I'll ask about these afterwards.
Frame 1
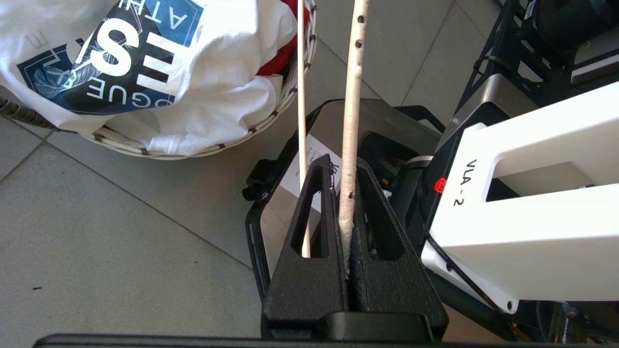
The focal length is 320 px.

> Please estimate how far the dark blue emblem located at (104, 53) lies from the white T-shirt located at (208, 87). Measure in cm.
Approximately 8.6 centimetres.
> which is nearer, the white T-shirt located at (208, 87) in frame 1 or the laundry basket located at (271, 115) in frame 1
The white T-shirt.
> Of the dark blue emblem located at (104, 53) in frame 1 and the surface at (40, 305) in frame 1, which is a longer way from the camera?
The surface at (40, 305) in frame 1.
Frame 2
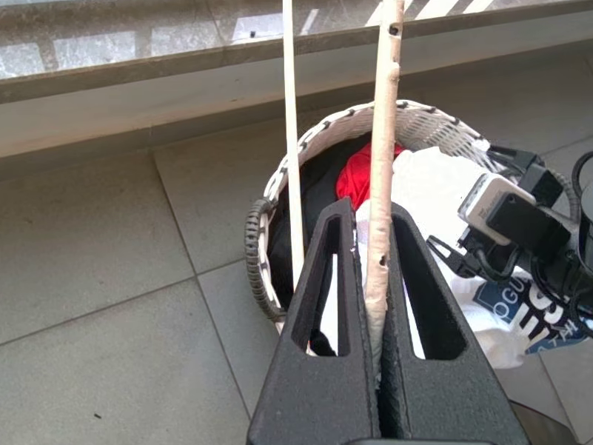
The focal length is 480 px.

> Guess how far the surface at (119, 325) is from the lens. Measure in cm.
Approximately 75.2 centimetres.
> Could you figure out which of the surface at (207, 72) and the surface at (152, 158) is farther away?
The surface at (152, 158).
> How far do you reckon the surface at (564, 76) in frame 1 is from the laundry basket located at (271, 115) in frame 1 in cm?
Approximately 47.2 centimetres.
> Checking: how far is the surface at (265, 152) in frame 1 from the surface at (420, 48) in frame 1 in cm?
Approximately 68.4 centimetres.
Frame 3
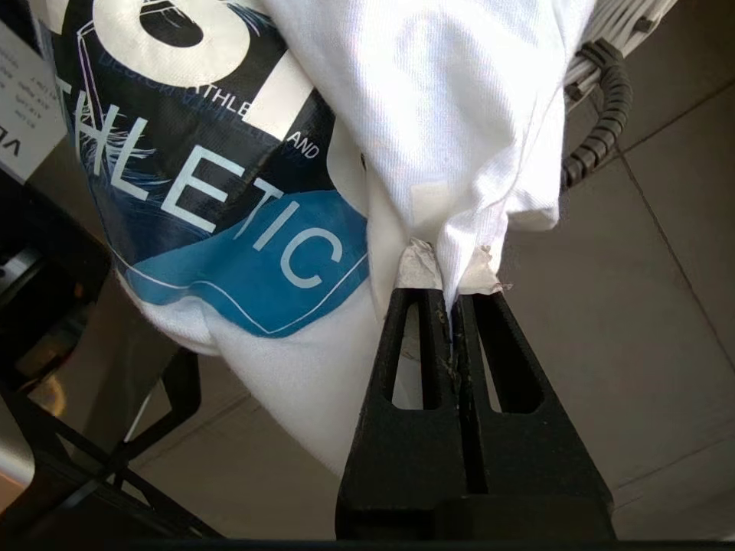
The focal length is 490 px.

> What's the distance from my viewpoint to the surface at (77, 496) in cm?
Approximately 29.9 centimetres.
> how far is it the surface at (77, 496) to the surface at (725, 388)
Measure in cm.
Approximately 90.3 centimetres.
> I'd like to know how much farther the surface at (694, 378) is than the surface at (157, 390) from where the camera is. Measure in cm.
Approximately 24.1 centimetres.
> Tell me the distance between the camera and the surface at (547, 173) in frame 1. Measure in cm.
Approximately 32.8 centimetres.
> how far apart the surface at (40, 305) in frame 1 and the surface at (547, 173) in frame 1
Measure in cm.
Approximately 75.7 centimetres.
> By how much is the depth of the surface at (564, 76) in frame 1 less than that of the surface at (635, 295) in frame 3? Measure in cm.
20.9 centimetres.
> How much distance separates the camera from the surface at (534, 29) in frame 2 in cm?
Approximately 100.2 centimetres.
